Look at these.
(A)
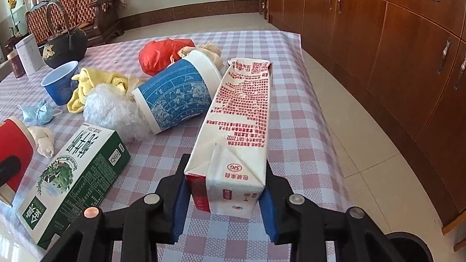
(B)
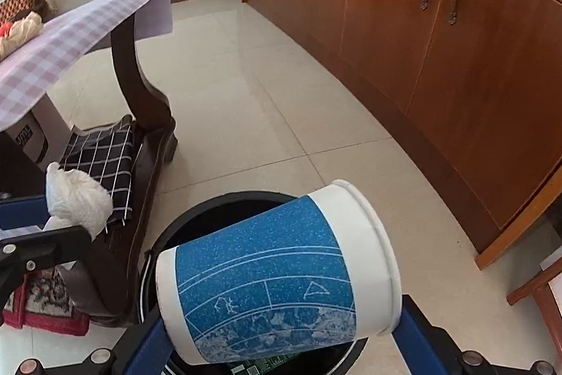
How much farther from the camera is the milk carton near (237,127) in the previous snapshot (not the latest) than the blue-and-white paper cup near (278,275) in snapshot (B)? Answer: 20 millimeters
